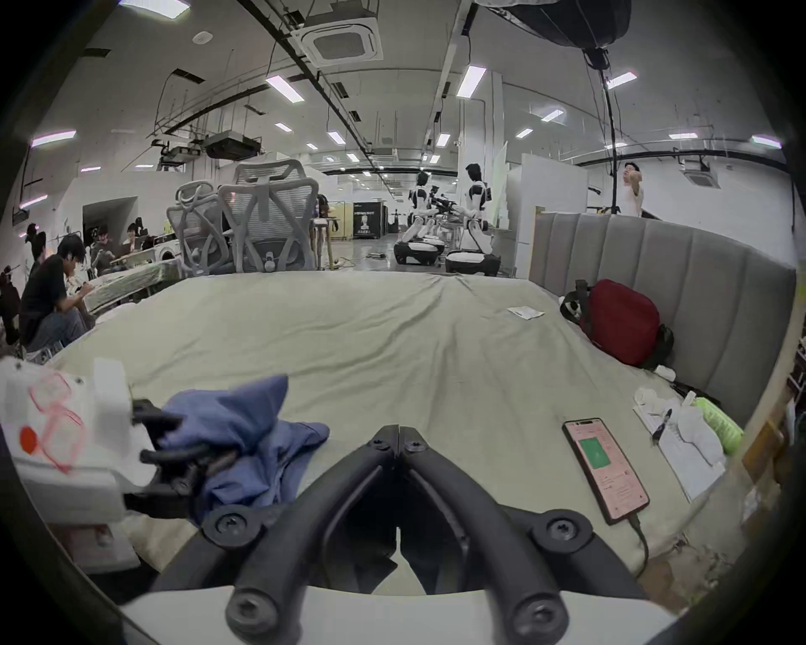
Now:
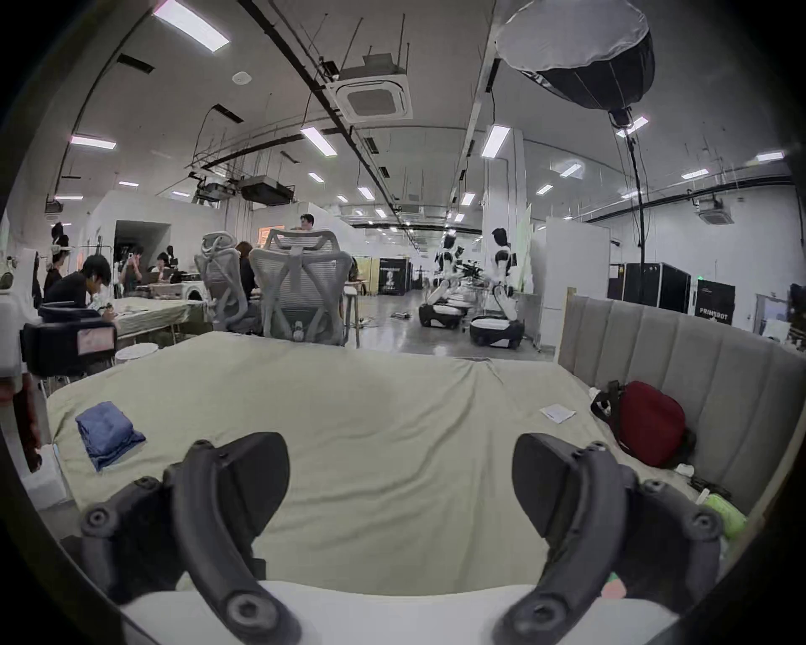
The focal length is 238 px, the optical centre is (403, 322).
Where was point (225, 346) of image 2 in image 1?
[200, 285]
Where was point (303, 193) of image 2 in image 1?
[271, 144]
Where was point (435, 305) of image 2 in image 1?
[410, 242]
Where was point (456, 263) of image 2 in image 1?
[431, 202]
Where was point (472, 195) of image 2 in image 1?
[448, 136]
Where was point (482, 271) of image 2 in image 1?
[456, 204]
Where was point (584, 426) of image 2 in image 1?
[554, 324]
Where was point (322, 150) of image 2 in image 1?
[289, 97]
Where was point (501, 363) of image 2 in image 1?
[470, 277]
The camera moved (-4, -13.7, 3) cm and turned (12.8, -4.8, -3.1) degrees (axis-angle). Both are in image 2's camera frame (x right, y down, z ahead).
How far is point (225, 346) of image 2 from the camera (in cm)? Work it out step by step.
Match in image 1: (200, 285)
Lens distortion: too large to triangulate
Depth ≈ 95.7 cm
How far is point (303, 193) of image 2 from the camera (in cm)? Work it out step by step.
Match in image 1: (271, 144)
Lens distortion: too large to triangulate
Depth ≈ 644.4 cm
